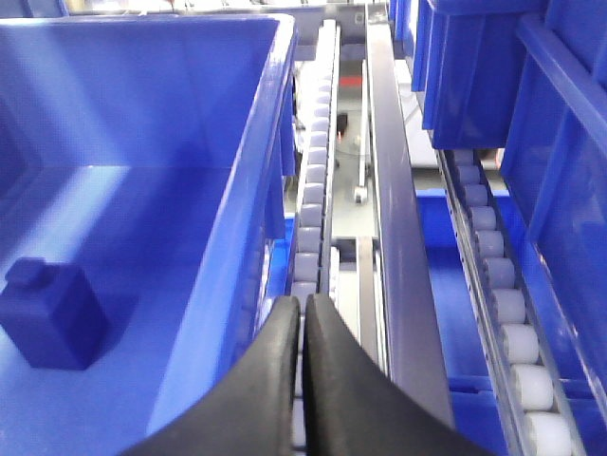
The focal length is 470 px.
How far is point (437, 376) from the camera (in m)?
0.315
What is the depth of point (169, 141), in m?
0.526
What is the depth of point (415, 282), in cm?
37.5
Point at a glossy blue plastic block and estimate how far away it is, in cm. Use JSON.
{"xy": [53, 318], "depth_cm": 31.5}
